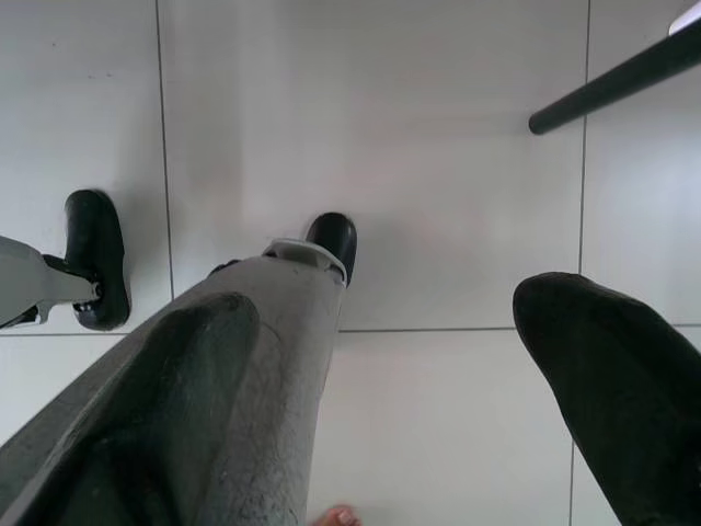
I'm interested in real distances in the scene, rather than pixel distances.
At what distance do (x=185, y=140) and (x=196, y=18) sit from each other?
160mm

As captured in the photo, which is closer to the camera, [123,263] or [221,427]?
[221,427]

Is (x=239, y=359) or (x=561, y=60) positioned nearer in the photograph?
(x=239, y=359)

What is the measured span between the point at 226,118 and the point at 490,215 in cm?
37.9

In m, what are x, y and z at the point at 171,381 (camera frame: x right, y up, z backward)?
(-0.027, -0.018, -0.066)

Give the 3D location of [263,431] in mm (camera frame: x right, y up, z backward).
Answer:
(-22, -44, -112)

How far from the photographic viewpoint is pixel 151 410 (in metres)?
0.061

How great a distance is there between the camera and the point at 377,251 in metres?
0.605

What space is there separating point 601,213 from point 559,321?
0.576m

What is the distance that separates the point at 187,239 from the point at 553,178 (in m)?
0.505

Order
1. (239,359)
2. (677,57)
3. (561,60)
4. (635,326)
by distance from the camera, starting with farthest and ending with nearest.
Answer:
(561,60) > (677,57) > (239,359) > (635,326)

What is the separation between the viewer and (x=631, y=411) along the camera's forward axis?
67mm

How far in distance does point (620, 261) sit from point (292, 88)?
0.493 meters

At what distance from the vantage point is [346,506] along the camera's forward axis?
0.635 metres

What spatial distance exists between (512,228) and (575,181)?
10.6cm

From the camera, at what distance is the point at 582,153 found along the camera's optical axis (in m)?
0.589

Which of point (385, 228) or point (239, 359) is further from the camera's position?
point (385, 228)

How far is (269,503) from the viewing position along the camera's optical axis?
9.9cm

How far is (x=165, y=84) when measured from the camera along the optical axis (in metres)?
0.590

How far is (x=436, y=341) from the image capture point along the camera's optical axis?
2.025ft

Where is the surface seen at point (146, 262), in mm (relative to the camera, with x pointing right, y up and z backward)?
(-285, -5, -615)

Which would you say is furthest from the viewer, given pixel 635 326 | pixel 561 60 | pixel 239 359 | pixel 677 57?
pixel 561 60

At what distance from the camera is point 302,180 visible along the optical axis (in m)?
0.599
